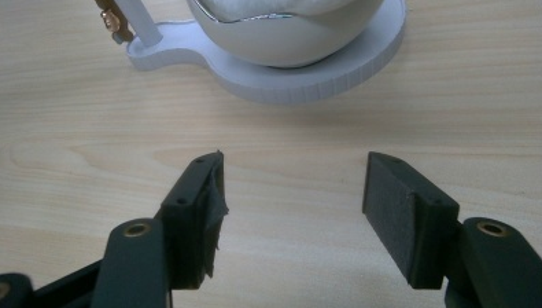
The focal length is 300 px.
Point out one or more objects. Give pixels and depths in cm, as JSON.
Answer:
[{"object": "plush-filled bowl", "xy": [286, 29], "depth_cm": 16.5}]

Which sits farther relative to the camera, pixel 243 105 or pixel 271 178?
pixel 243 105

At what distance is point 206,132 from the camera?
0.724ft

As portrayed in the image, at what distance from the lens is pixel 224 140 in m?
0.21

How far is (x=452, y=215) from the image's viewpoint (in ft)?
0.23

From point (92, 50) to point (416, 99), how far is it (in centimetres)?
34.1

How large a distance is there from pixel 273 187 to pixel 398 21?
0.15m

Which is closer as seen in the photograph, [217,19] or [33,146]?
[217,19]

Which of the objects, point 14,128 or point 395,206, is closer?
point 395,206

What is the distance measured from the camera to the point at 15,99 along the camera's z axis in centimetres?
31.3

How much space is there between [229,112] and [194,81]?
0.185 ft

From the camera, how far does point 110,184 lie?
21.3 cm

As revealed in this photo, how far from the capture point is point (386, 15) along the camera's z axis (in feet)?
0.74

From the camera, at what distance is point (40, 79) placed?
1.071 ft

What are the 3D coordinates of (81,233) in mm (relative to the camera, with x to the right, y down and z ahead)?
(-125, 52, 194)

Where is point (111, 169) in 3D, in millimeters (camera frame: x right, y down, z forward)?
(-119, 12, 221)

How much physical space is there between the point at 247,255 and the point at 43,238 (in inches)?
5.78

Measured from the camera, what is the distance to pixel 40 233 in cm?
20.2
